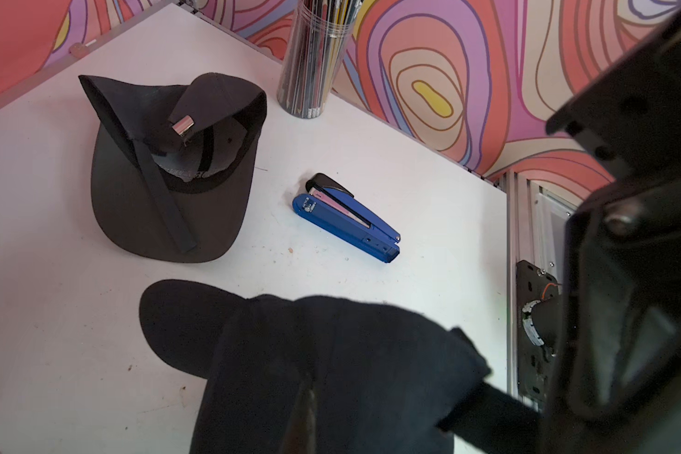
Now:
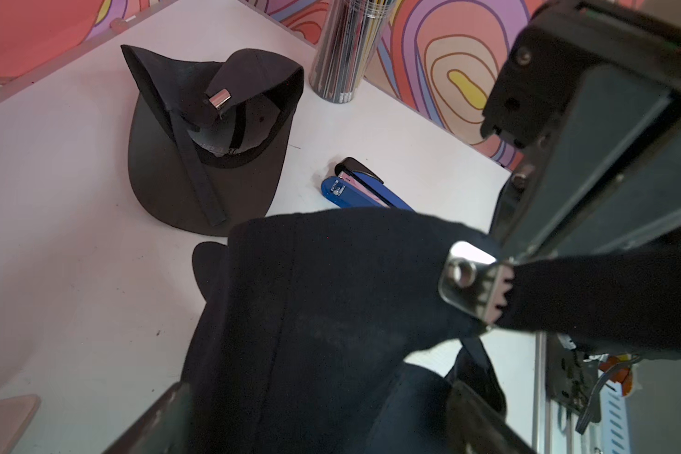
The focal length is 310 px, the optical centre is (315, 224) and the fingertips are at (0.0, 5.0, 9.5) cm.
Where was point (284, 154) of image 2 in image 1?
[251, 176]
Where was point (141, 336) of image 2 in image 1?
[109, 374]
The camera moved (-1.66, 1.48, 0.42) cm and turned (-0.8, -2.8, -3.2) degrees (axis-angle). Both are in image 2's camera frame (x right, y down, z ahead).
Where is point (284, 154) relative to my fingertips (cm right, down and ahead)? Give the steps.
In image 1: (251, 176)
Lens distortion: small, but non-square pixels can throw off triangulation
Depth by eye ≈ 32.9 cm
Right of the camera ≈ -3.2 cm
Down from the camera ≈ -7.0 cm
Offset = (right, down, depth) − fingertips = (-3.2, -7.0, 32.9) − (0.0, 5.0, 9.5) = (-3.2, -12.0, 23.4) cm
Would the fingertips close on that exact spot? no
